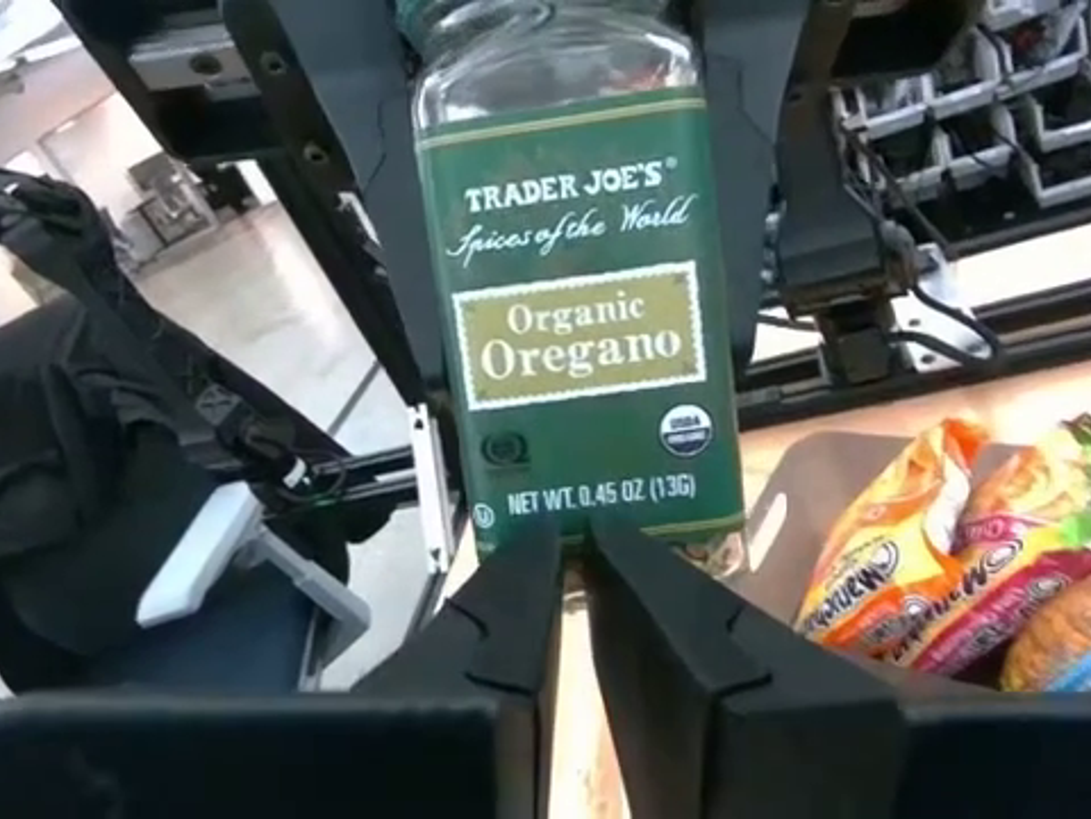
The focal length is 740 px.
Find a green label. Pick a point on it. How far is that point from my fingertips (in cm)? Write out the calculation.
Where the fingertips would meet: pixel (570, 540), depth ≈ 10.9 cm
Green label: pixel (569, 189), depth ≈ 10.1 cm
Ahead = object depth - fingertip depth = 10.1 - 10.9 = -0.8 cm
Right of the fingertips ≈ -0.1 cm
Down from the fingertips ≈ -4.9 cm
Straight-line distance = √(ahead² + right² + down²) = √((-0.8)² + (-0.1)² + (-4.9)²) = 5.0 cm
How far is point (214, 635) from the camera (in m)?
1.259
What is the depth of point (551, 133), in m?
0.101
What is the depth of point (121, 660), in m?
1.323
